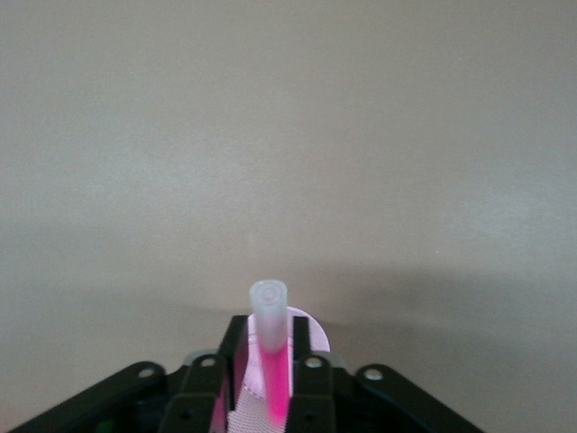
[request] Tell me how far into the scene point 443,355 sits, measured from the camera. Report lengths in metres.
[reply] It's roughly 0.286 metres from the lens.
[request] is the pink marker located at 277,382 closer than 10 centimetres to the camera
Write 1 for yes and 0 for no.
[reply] 0
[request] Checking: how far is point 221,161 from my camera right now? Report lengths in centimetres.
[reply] Close to 30.1 centimetres.
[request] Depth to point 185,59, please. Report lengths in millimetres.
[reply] Estimated at 305 millimetres.
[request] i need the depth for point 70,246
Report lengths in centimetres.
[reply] It's about 30.5 centimetres away.
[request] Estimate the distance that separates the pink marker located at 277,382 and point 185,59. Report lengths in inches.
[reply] Roughly 10.7 inches.
